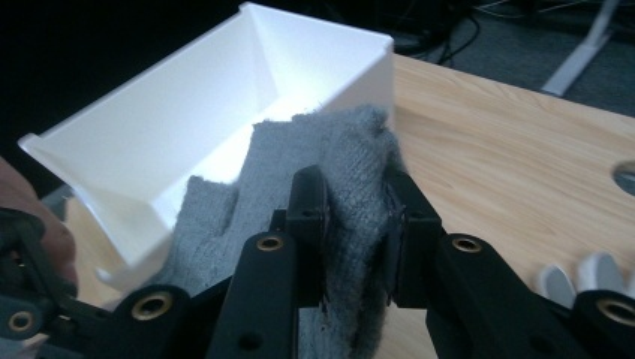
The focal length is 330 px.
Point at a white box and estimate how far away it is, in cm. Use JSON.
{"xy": [280, 63], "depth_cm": 43.0}
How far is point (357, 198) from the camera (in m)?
0.086
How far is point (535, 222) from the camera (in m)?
0.307
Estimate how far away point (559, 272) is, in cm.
25.3
